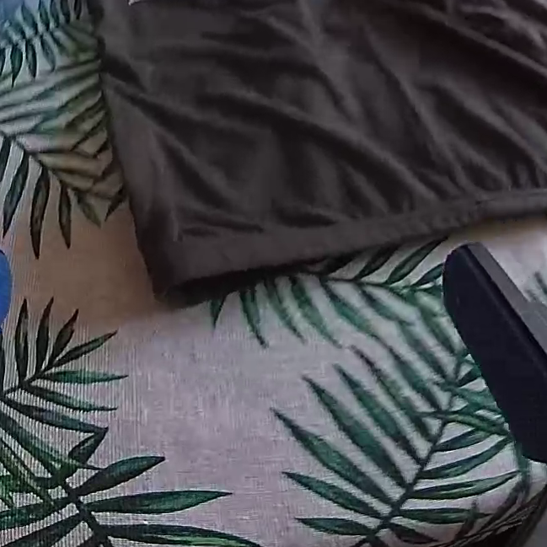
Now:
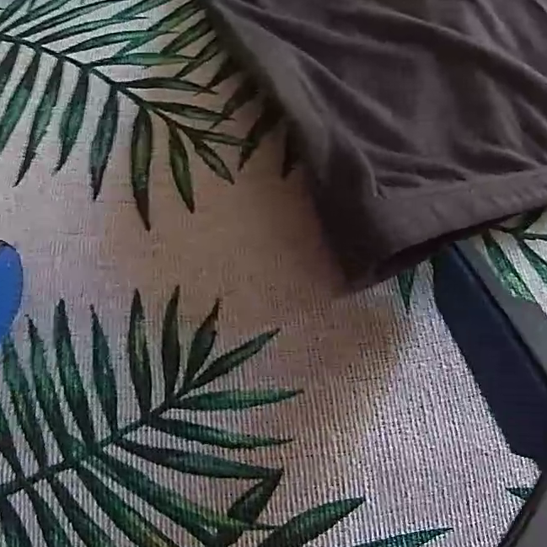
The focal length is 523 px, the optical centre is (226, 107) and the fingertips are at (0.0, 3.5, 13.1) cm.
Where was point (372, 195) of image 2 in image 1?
[172, 242]
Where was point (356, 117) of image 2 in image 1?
[193, 183]
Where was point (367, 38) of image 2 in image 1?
[221, 117]
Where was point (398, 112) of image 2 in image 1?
[232, 178]
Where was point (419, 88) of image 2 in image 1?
[255, 157]
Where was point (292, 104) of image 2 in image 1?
[133, 175]
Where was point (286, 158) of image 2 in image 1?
[131, 213]
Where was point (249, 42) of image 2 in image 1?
[118, 124]
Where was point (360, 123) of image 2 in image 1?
[195, 188]
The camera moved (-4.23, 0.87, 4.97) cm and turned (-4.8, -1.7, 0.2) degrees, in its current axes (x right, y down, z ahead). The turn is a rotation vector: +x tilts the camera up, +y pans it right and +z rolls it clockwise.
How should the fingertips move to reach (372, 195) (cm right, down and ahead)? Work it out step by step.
In image 1: (172, 242)
Lens distortion: small
With the camera's turn undone = (172, 242) rotated by (4.8, 1.7, -0.2) degrees = (189, 196)
Disparity in x = 189 - 372 = -183 px
Pixels from centre = 189 - 226 = -37 px
Depth = (focal length * move right - pixels from centre * move ahead) / disparity = (523 * (-4.23) - (-37) * 4.97) / (-183) = (-2212.29 - (-183.89)) / (-183) = -2028.4 / (-183) = 11.1 cm
Right of the camera ~ 3.2 cm
Down from the camera ~ 2.0 cm
From the fingertips = (right, down, depth) - fingertips = (3.2, 2.0, 11.1) - (0.0, 3.5, 13.1) = (3.2, -1.5, -2.0) cm
Between the fingers? no
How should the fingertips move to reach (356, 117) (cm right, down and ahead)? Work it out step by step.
In image 1: (193, 183)
Lens distortion: small
With the camera's turn undone = (193, 183) rotated by (4.8, 1.7, -0.2) degrees = (209, 139)
Disparity in x = 209 - 356 = -147 px
Pixels from centre = 209 - 226 = -17 px
Depth = (focal length * move right - pixels from centre * move ahead) / disparity = (523 * (-4.23) - (-17) * 4.97) / (-147) = (-2212.29 - (-84.49)) / (-147) = -2127.8 / (-147) = 14.5 cm
Right of the camera = (x - centre x) * depth / focal length = (356 - 226) * 14.5 / 523 = 3.6 cm
Down from the camera = (y - centre y) * depth / focal length = (117 - 107) * 14.5 / 523 = 0.3 cm
From the fingertips = (right, down, depth) - fingertips = (3.6, 0.3, 14.5) - (0.0, 3.5, 13.1) = (3.6, -3.2, 1.4) cm
Between the fingers? no
